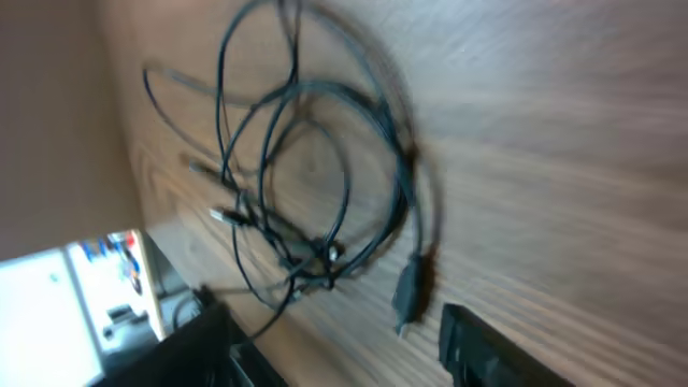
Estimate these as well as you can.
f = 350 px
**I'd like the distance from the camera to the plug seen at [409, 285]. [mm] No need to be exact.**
around 171 mm

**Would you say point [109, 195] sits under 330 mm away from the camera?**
no

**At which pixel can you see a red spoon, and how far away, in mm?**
red spoon not visible

